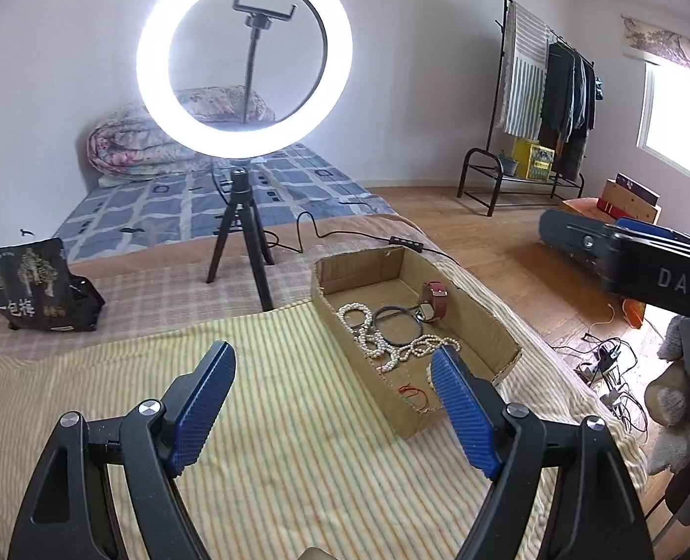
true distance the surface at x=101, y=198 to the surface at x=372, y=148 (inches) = 60
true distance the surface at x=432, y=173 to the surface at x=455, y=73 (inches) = 30
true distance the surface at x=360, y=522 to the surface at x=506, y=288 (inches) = 44
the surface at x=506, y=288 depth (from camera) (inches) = 44
